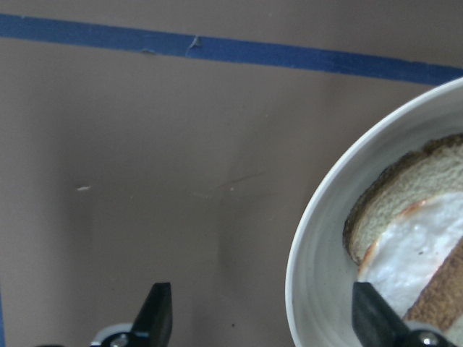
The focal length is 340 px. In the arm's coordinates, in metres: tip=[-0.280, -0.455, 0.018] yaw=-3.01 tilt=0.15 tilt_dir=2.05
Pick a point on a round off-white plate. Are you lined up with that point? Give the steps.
Round off-white plate: at (320, 271)
Where the gripper would land: (253, 265)
Gap right in the picture: about 0.034 m
Gap up in the picture: about 0.000 m
Picture right, in the arm's axes = (cos(yaw), sin(yaw)) = (cos(-3.01), sin(-3.01)) = (-0.991, -0.131)
Picture up, in the arm's axes = (-sin(yaw), cos(yaw)) = (0.131, -0.991)
Move = gap right * picture right + gap up * picture up = 0.034 * (-0.991, -0.131) + 0.000 * (0.131, -0.991) = (-0.034, -0.004) m
New position = tip + move = (-0.280, -0.455) + (-0.034, -0.004) = (-0.314, -0.459) m
Distance to move = sqrt((-0.034)^2 + (-0.004)^2) = 0.034 m
Lined up (within 0.02 m)? 0.034 >= 0.02, so no
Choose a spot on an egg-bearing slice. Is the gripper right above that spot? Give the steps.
Egg-bearing slice: at (401, 262)
Where the gripper would land: (253, 265)
Gap right in the picture: about 0.068 m
Gap up in the picture: about 0.013 m
Picture right, in the arm's axes = (cos(yaw), sin(yaw)) = (cos(-3.01), sin(-3.01)) = (-0.991, -0.131)
Picture up, in the arm's axes = (-sin(yaw), cos(yaw)) = (0.131, -0.991)
Move = gap right * picture right + gap up * picture up = 0.068 * (-0.991, -0.131) + 0.013 * (0.131, -0.991) = (-0.066, -0.022) m
New position = tip + move = (-0.280, -0.455) + (-0.066, -0.022) = (-0.346, -0.477) m
Distance to move = sqrt((-0.066)^2 + (-0.022)^2) = 0.070 m
Lined up (within 0.02 m)? 0.070 >= 0.02, so no
